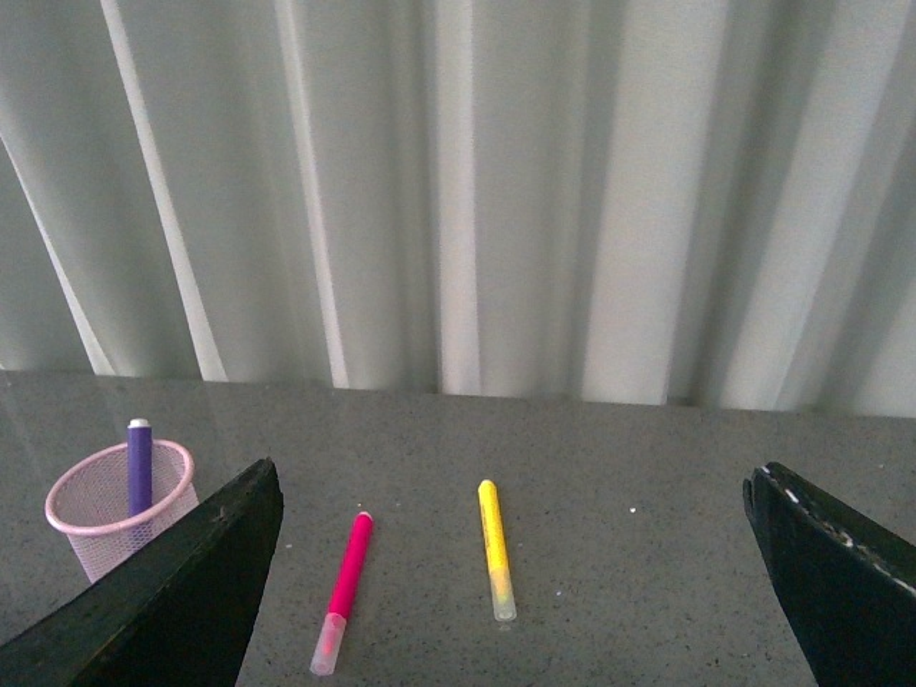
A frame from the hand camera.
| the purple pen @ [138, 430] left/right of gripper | left |
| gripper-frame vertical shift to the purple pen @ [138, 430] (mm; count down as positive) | 180 |
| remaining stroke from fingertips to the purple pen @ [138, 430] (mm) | 243 |
